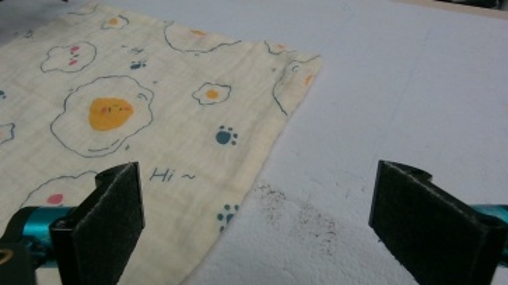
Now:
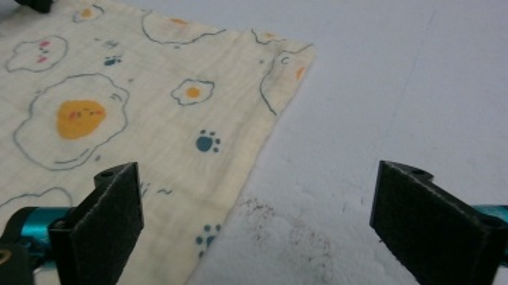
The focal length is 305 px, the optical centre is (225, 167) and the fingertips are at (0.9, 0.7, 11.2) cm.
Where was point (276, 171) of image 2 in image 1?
[287, 162]
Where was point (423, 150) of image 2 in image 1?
[417, 148]
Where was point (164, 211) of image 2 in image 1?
[188, 192]
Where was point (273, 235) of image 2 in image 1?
[284, 215]
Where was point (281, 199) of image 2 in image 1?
[292, 185]
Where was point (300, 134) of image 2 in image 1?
[308, 132]
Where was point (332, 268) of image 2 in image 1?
[336, 243]
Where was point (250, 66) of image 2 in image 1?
[264, 73]
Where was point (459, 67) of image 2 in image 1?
[451, 79]
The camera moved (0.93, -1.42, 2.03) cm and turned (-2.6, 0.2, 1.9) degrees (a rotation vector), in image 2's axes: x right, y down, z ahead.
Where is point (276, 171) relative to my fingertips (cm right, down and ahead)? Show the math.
Match in image 1: (287, 162)
Lens distortion: small
Corrected for the turn = (287, 162) rotated by (2.6, -0.2, -1.9) degrees = (286, 146)
Disparity in y = 146 − 171 = -25 px
Pixels from centre = 146 − 167 = -21 px
Depth = (focal length × move down − pixels from centre × move ahead) ÷ disparity = (305 × (-1.42) − (-21) × 2.03) ÷ (-25) = (-433.1 − (-42.63)) ÷ (-25) = -390.47 ÷ (-25) = 15.6 cm
Right of the camera = (x − centre x) × depth ÷ focal length = (276 − 225) × 15.6 ÷ 305 = 2.6 cm
Down from the camera = (y − centre y) × depth ÷ focal length = (171 − 167) × 15.6 ÷ 305 = 0.2 cm
From the fingertips = (right, down, depth) − fingertips = (2.6, 0.2, 15.6) − (0.9, 0.7, 11.2) = (1.7, -0.5, 4.4) cm
If I closed now, would that point be between the fingertips? no
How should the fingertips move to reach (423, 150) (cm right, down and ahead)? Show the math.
Match in image 1: (417, 148)
Lens distortion: small
Corrected for the turn = (417, 148) rotated by (2.6, -0.2, -1.9) degrees = (415, 128)
Disparity in y = 128 − 150 = -22 px
Pixels from centre = 128 − 167 = -39 px
Depth = (focal length × move down − pixels from centre × move ahead) ÷ disparity = (305 × (-1.42) − (-39) × 2.03) ÷ (-22) = (-433.1 − (-79.17)) ÷ (-22) = -353.93 ÷ (-22) = 16.1 cm
Right of the camera = (x − centre x) × depth ÷ focal length = (423 − 225) × 16.1 ÷ 305 = 10.5 cm
Down from the camera = (y − centre y) × depth ÷ focal length = (150 − 167) × 16.1 ÷ 305 = -0.9 cm
From the fingertips = (right, down, depth) − fingertips = (10.5, -0.9, 16.1) − (0.9, 0.7, 11.2) = (9.6, -1.6, 4.9) cm
If I closed now, would that point be between the fingertips? no
